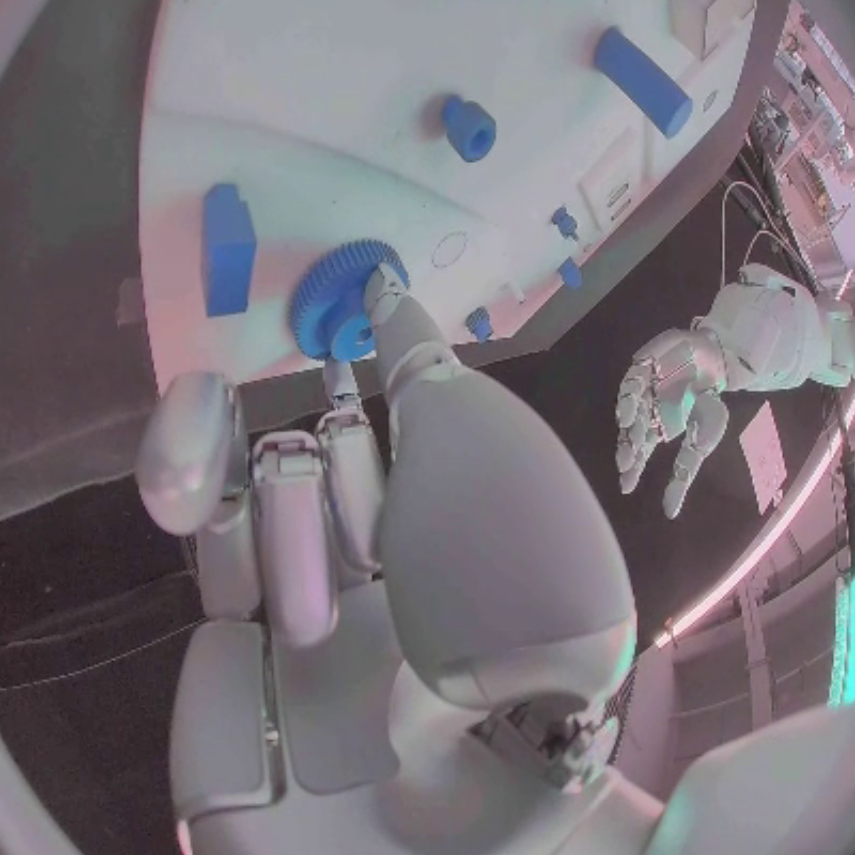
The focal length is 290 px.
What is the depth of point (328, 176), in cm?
8.3
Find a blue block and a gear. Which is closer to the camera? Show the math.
Blue block: pixel (229, 249), depth ≈ 5.7 cm
Gear: pixel (340, 298), depth ≈ 11.9 cm
Compare the depths: 5.7 < 11.9
Closer to the camera: blue block
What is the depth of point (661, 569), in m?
0.792
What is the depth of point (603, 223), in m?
0.225
